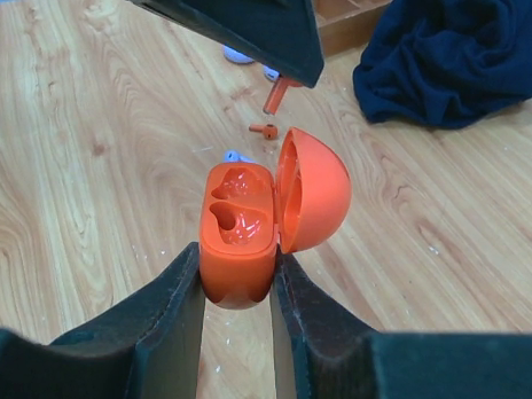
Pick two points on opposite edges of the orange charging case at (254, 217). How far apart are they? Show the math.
Real span ≈ 4.6 cm
Opposite edges: (199, 270), (328, 148)
Apparent span = sqrt((328 - 199)^2 + (270 - 148)^2) = 178 px
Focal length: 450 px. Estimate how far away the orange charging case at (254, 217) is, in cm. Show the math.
Depth = focal length * real span / apparent span = 450 * 4.6 / 178 = 11.6 cm
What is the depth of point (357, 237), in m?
0.390
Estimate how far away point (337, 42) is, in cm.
54.4
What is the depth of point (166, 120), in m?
0.477
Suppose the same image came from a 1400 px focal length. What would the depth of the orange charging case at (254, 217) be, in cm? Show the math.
Depth = focal length * real span / apparent span = 1400 * 4.6 / 178 = 36.2 cm
